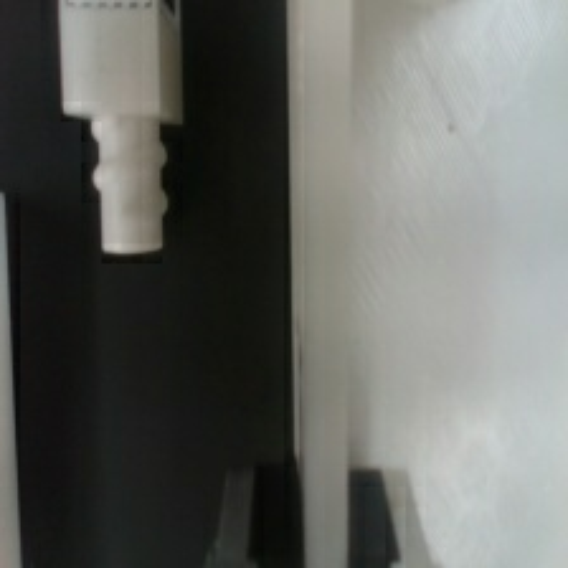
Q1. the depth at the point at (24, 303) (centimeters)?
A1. 15.9 centimeters

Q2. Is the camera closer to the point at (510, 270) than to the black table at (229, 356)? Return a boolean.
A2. true

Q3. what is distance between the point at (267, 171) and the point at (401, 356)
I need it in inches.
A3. 2.5 inches

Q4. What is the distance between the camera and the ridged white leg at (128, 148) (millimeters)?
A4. 133 millimeters

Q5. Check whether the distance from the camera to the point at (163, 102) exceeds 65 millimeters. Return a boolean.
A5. true

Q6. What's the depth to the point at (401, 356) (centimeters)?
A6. 13.8 centimeters

